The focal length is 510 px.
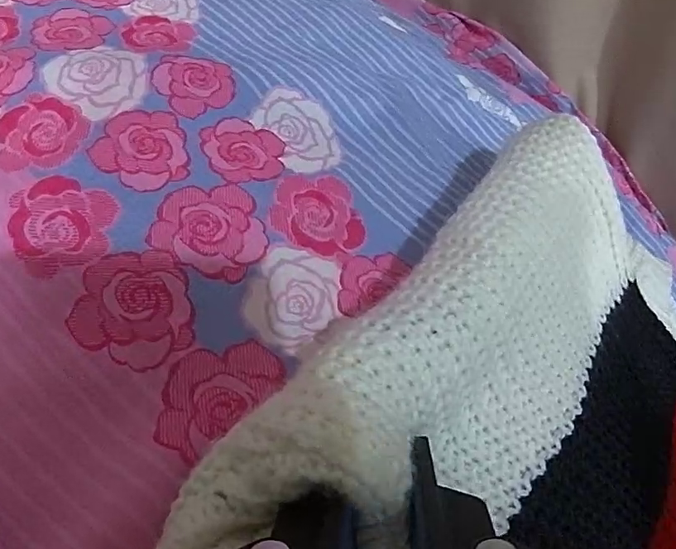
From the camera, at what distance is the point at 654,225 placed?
34.5cm

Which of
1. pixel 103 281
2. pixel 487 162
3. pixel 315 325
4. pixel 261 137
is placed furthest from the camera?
pixel 487 162

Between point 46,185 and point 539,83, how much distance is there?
35.4cm

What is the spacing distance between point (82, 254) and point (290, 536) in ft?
0.292

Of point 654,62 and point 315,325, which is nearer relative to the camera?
point 315,325

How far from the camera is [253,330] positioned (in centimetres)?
13.6

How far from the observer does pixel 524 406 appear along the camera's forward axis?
14.0 cm

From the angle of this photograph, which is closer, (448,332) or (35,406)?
(35,406)

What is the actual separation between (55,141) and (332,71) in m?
0.124

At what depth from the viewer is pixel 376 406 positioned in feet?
0.356

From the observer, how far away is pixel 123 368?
0.372 feet

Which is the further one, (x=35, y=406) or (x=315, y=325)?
(x=315, y=325)

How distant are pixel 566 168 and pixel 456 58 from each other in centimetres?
16.9

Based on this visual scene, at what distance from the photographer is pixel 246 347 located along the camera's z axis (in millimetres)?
132

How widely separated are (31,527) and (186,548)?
3.5 centimetres

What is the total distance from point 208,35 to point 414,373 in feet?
0.536

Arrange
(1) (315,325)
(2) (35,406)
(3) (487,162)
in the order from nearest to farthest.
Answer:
1. (2) (35,406)
2. (1) (315,325)
3. (3) (487,162)

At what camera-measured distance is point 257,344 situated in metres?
0.134

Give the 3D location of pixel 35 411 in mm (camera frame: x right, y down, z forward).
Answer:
(-70, 29, 98)

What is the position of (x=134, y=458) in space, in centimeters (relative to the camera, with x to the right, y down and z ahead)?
(-4.7, 4.0, 10.4)

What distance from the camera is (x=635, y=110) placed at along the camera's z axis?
1.095 feet

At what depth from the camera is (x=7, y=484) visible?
3.40 inches

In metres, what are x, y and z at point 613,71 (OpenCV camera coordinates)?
(0.206, -0.163, 0.330)
